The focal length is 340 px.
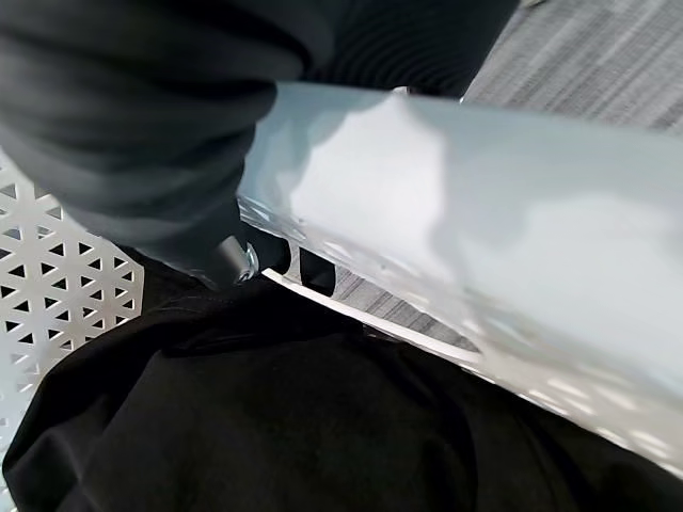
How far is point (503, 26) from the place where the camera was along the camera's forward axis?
0.07 meters

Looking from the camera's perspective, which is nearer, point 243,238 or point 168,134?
point 168,134

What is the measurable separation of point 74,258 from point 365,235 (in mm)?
178

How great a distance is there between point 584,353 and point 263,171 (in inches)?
2.52

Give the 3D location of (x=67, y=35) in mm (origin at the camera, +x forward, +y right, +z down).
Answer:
(37, -29, -26)

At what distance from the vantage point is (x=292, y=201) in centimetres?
6.8

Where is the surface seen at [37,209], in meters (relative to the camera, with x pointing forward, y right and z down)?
(0.158, -0.136, -0.029)

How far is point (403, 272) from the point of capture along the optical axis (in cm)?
6.4

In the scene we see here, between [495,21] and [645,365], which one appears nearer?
[645,365]

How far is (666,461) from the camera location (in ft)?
0.22

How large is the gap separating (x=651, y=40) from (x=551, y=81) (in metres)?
0.16

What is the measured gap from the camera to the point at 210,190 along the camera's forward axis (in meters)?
0.06

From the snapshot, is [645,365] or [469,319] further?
[469,319]

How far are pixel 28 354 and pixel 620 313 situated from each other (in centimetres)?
23.3

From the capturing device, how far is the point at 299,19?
0.05 meters

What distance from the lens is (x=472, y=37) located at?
0.218ft

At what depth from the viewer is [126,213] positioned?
0.06 metres

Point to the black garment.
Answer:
[267,416]
